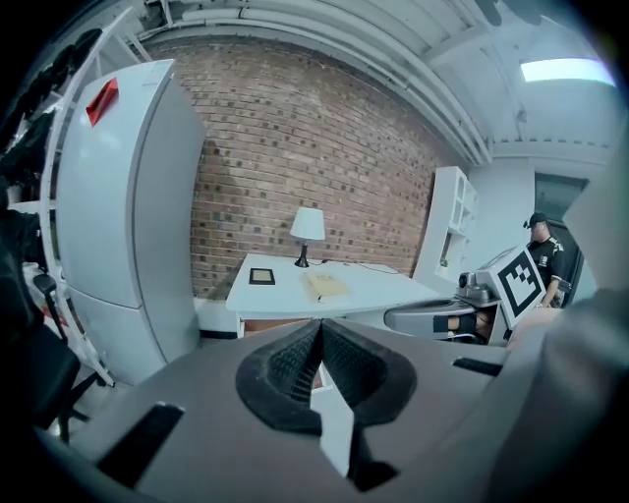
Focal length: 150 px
Seen from the camera, the spot at (219,189) lies at a depth of eighty-one centimetres.
The distance of the spot at (219,189) from the spot at (328,139) is about eighty-four centimetres.
From where the picture was taken, the spot at (349,165) is about one hundred five centimetres away.
In camera coordinates, the spot at (383,127) has a depth of one hundred six centimetres.
The picture puts the spot at (333,280) at a depth of sixty-nine centimetres.
Of the spot at (328,139) and the spot at (449,225), the camera is farther from the spot at (449,225).
